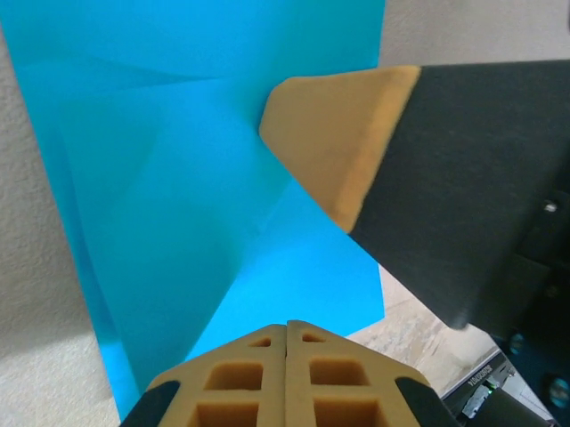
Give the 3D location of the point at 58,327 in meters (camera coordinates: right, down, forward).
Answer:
(-0.055, 0.029, 0.085)

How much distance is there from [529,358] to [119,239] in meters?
0.097

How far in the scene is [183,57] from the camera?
0.256 ft

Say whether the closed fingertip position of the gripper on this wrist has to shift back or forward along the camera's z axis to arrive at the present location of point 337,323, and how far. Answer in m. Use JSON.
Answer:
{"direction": "forward", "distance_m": 0.065}

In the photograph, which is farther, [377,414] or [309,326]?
[309,326]

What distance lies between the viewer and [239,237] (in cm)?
10.7

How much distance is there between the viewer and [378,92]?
67 millimetres

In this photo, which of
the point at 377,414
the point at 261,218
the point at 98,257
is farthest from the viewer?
the point at 261,218

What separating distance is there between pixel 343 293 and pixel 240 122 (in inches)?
3.65

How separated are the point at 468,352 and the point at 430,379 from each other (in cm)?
6.5

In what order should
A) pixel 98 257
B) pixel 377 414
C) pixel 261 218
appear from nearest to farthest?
pixel 377 414 < pixel 98 257 < pixel 261 218

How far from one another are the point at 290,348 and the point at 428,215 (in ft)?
0.132

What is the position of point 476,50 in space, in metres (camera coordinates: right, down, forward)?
(0.081, -0.067, 0.143)

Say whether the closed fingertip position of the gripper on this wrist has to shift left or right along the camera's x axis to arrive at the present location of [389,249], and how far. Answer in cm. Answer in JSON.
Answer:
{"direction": "right", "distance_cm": 2.2}

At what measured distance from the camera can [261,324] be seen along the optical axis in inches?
5.10

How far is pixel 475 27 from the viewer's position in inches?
5.40

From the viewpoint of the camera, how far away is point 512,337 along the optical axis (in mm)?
79

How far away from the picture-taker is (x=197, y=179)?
0.301 ft

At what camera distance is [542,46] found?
0.579 ft

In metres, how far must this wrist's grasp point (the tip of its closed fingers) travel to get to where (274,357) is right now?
0.022

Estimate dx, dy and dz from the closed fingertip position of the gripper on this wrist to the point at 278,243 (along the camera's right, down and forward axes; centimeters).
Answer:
(-0.2, -2.3, 2.5)

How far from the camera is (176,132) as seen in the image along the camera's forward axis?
8.4cm

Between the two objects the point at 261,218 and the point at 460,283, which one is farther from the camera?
the point at 261,218

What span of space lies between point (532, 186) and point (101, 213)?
0.090m

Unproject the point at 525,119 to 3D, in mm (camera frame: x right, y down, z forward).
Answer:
(44, -17, 62)

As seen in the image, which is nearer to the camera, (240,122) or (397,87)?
(397,87)

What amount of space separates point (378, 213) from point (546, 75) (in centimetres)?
3.8
